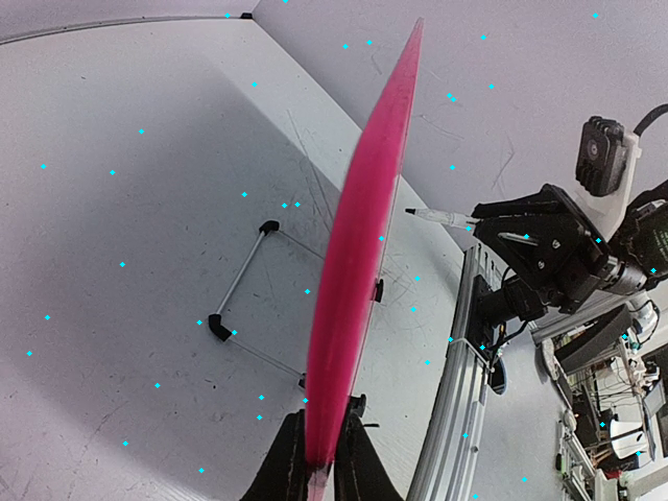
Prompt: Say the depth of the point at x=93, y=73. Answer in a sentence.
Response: Measured from the camera, the point at x=93, y=73 is 12.8 inches away.

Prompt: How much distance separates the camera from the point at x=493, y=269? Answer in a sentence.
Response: Looking through the camera, the point at x=493, y=269 is about 29.8 inches away.

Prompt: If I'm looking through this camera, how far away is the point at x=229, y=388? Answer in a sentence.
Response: The estimated depth of the point at x=229, y=388 from the camera is 10.8 inches.

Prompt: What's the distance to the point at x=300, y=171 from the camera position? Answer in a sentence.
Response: The point at x=300, y=171 lies at roughly 19.4 inches from the camera.

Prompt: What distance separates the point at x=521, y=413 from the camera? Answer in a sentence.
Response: Looking through the camera, the point at x=521, y=413 is about 22.6 inches away.

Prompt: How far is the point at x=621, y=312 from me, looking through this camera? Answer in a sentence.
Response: The estimated depth of the point at x=621, y=312 from the camera is 35.5 inches.

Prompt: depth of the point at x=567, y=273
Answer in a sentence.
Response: The range from the camera to the point at x=567, y=273 is 9.1 inches.

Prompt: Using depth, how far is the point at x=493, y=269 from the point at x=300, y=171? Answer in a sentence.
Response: A straight line from the point at x=493, y=269 to the point at x=300, y=171 would be 20.6 inches long.

